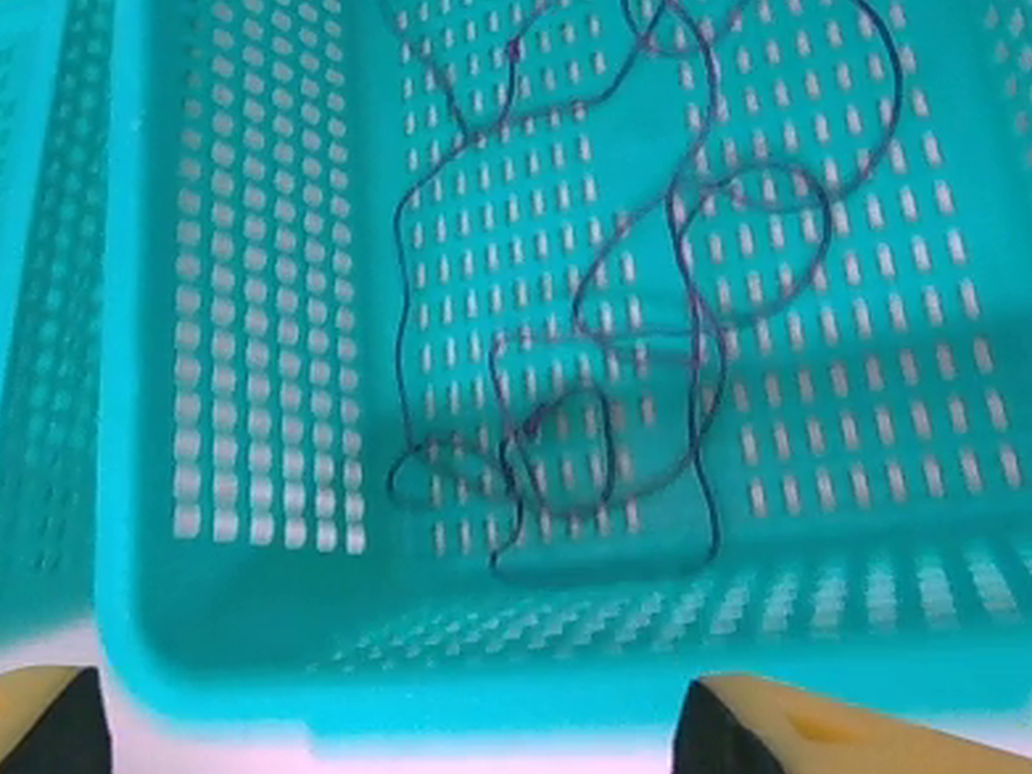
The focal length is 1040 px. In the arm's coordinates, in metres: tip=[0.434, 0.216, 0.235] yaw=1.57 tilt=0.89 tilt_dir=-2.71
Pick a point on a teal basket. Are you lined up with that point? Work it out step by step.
Teal basket: pixel (967, 455)
Going straight down, the gripper lands at: (757, 697)
Gap right in the picture ≈ 0.059 m
Gap up in the picture ≈ 0.060 m
Picture right, in the arm's axes = (cos(yaw), sin(yaw)) = (cos(1.57), sin(1.57)) = (0.001, 1.000)
Picture up, in the arm's axes = (-sin(yaw), cos(yaw)) = (-1.000, 0.001)
Move = gap right * picture right + gap up * picture up = 0.059 * (0.001, 1.000) + 0.060 * (-1.000, 0.001) = (-0.060, 0.059) m
Target = tip + move = (0.434, 0.216) + (-0.060, 0.059) = (0.374, 0.275) m
Distance to move = sqrt((-0.060)^2 + 0.059^2) = 0.084 m
Lined up (within 0.02 m)? 0.084 >= 0.02, so no
